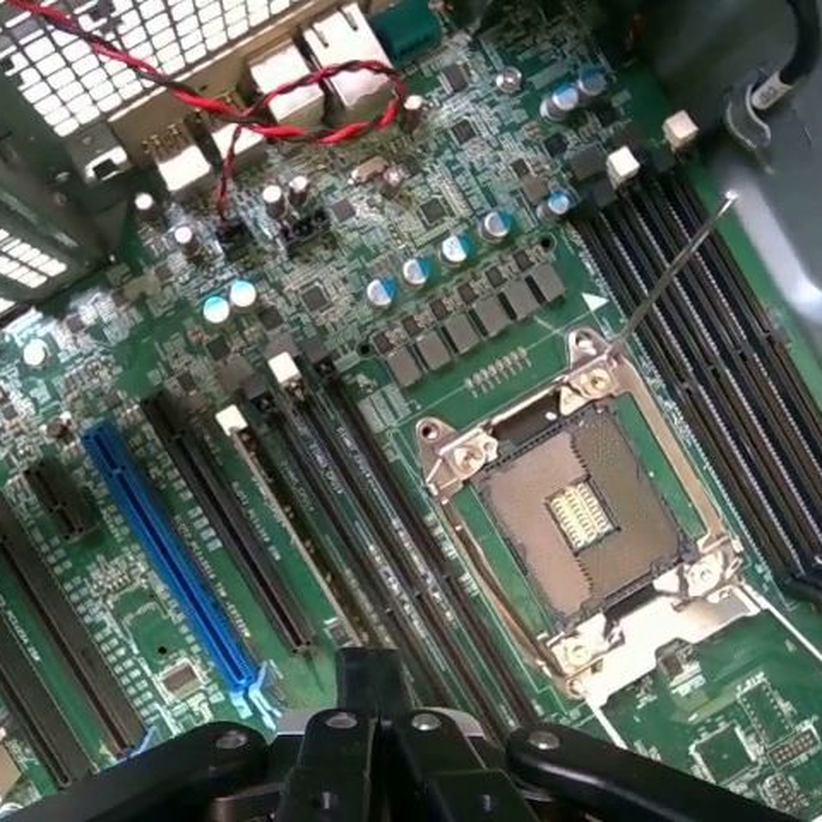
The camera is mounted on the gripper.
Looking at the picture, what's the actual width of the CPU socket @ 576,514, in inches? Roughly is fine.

Close to 3 in.

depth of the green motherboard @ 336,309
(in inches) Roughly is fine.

8 in, roughly.

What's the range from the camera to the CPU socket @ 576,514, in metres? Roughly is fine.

I'd estimate 0.21 m.

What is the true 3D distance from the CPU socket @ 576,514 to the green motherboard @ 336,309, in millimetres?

That's roughly 100 mm.

